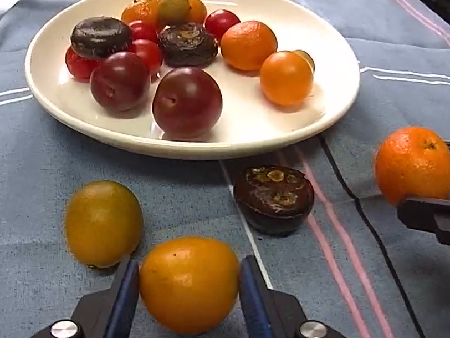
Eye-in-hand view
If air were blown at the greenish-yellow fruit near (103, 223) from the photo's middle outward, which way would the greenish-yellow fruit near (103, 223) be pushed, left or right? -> left
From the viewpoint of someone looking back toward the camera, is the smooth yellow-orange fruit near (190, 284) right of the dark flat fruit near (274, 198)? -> yes
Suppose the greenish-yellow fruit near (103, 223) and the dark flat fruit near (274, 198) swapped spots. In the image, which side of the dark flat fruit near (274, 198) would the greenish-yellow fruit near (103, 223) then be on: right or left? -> right
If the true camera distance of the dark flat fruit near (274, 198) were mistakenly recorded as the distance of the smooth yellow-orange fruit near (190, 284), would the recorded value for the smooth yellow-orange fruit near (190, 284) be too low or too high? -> too high
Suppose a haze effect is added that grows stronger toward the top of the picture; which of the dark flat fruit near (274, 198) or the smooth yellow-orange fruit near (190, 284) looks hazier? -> the dark flat fruit
